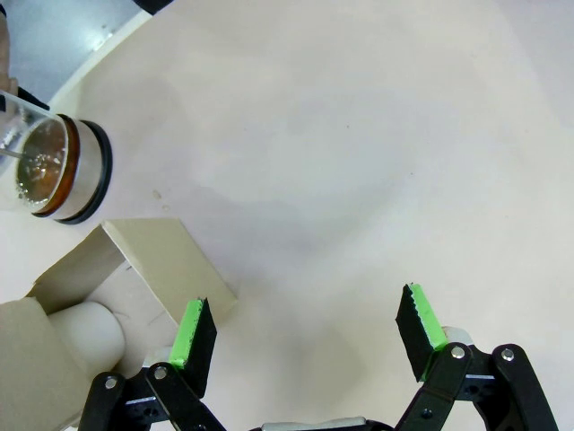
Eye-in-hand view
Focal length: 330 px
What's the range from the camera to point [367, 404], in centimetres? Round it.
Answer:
22 cm.
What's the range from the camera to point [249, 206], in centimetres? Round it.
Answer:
25 cm.
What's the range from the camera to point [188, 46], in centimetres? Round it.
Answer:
26 cm.
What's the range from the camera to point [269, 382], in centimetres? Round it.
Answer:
24 cm.
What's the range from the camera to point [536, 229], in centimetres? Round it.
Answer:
21 cm.
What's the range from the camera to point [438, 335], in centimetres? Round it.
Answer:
10 cm.
